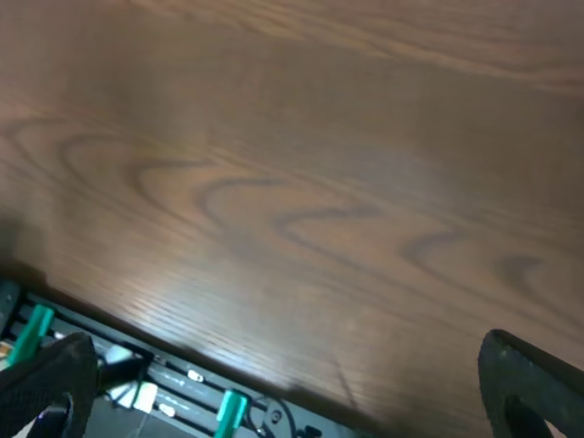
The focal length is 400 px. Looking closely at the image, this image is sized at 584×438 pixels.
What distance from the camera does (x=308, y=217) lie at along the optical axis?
42.4 cm

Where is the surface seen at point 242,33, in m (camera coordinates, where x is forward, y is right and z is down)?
(0.491, -0.062, -0.233)

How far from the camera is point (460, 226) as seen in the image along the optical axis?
1.305 feet

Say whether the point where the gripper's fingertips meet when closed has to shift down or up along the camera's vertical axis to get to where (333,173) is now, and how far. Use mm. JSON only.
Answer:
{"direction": "up", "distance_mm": 84}

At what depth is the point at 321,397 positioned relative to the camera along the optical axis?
0.38 m

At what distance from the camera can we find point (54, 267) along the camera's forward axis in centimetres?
45.6

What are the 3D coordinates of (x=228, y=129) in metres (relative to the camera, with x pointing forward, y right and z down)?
(0.463, -0.075, -0.105)

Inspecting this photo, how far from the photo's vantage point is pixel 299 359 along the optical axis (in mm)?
391

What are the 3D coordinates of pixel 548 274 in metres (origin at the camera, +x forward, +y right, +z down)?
(0.376, 0.242, 0.052)

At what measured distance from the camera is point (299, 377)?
38.7cm

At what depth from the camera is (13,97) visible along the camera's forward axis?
1.720 feet

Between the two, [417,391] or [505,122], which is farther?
[505,122]

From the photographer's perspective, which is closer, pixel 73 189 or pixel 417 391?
pixel 417 391

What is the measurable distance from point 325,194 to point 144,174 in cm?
21.7

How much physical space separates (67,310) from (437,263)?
1.287 ft

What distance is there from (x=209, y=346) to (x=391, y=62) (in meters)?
0.37

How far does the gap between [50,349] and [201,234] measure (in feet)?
1.19

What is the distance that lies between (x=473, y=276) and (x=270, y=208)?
0.22 metres

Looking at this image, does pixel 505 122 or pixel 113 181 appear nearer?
pixel 505 122

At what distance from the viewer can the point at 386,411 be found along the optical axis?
0.37 meters

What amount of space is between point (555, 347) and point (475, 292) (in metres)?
0.08

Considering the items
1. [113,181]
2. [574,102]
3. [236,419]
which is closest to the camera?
[236,419]

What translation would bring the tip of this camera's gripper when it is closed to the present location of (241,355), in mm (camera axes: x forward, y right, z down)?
(305, -49, 105)

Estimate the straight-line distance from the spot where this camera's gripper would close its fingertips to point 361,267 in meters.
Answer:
0.32

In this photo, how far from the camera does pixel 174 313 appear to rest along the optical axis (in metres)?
0.42

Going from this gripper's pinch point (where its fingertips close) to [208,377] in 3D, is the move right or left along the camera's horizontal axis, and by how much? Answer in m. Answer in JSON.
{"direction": "left", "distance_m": 0.079}

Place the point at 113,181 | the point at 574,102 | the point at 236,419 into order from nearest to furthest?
the point at 236,419 < the point at 574,102 < the point at 113,181
